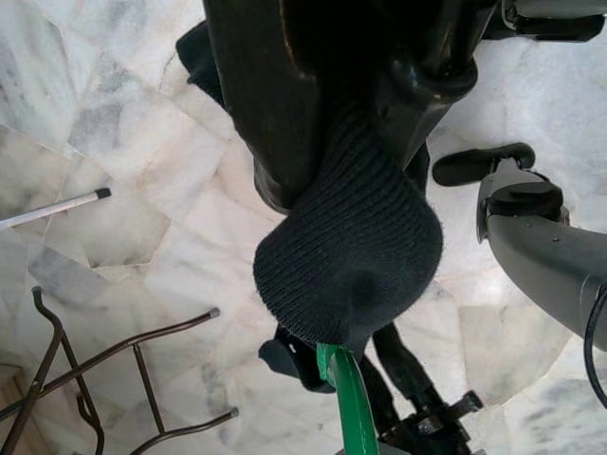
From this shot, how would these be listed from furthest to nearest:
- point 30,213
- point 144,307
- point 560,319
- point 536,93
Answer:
1. point 144,307
2. point 30,213
3. point 536,93
4. point 560,319

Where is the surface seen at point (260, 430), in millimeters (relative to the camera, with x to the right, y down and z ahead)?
(-145, 657, 1254)

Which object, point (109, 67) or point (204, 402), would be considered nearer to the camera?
point (109, 67)

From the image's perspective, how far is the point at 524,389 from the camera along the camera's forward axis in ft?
3.233

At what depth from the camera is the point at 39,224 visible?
107.0 cm

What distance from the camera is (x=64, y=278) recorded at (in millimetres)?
1135

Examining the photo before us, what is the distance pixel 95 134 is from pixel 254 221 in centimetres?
45.0

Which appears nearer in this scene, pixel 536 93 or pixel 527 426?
pixel 536 93

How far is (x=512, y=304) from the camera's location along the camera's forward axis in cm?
88.8

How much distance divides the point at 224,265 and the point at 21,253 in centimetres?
65.6

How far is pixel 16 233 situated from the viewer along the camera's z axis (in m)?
1.098

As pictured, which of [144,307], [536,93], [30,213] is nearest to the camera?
[536,93]

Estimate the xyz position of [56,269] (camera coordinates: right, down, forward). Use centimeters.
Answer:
(-74.8, 10.5, 112.8)

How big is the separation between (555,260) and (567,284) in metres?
0.026

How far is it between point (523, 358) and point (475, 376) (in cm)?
12.8

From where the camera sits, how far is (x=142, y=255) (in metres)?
1.043

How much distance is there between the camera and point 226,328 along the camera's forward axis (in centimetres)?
109.4

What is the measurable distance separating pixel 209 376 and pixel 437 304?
2.424ft

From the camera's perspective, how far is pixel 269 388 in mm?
1164

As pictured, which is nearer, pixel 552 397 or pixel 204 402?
pixel 552 397

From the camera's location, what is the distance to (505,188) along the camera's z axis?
0.456m

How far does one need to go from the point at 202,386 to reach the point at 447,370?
754 millimetres

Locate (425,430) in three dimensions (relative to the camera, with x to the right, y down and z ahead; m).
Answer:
(0.095, 0.153, 0.291)
